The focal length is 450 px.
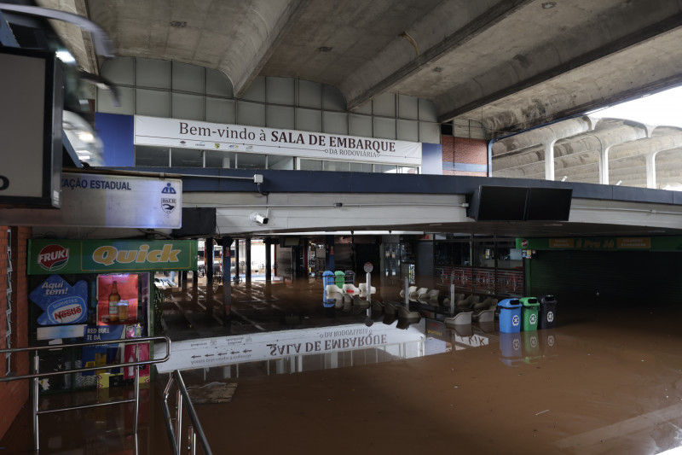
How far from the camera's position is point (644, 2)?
16.4m

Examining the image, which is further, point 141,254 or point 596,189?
point 596,189

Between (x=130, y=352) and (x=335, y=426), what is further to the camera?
(x=130, y=352)

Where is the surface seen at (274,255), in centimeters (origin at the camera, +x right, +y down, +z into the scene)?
(-646, 275, 4416)

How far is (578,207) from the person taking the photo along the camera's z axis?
1385 cm

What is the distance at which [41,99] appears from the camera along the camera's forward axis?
2.58m

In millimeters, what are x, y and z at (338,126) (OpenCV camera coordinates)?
(-169, -5708, 25641)

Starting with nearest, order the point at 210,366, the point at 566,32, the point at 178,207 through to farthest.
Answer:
the point at 178,207 < the point at 210,366 < the point at 566,32

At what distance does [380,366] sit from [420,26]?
560 inches

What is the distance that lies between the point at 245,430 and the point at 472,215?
27.0ft

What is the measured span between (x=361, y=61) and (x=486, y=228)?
10444 mm

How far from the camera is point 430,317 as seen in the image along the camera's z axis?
17078 millimetres

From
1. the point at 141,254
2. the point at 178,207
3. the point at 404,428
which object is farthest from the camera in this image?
the point at 141,254

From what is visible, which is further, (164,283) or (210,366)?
(164,283)

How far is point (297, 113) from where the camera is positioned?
24.6 meters

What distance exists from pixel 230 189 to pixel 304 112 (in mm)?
15966

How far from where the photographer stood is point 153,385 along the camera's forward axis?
8844 mm

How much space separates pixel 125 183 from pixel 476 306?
15.8 metres

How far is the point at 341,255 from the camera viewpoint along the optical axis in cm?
4328

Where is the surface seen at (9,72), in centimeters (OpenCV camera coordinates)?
(-186, -87, 253)

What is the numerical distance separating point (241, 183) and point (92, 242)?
3196mm

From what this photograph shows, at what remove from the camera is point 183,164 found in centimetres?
2330

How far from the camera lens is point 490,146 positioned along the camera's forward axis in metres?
30.5
